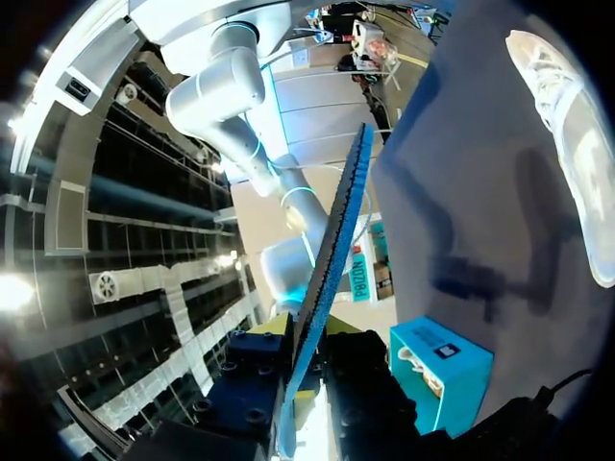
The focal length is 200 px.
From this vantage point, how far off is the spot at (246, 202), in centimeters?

210.0cm.

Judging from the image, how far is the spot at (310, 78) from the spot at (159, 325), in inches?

222.2in.

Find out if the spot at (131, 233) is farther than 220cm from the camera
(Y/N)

Y.

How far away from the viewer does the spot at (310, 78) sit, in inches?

80.6in.

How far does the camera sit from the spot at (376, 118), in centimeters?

210.9cm.

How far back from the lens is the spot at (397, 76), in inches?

54.8in.

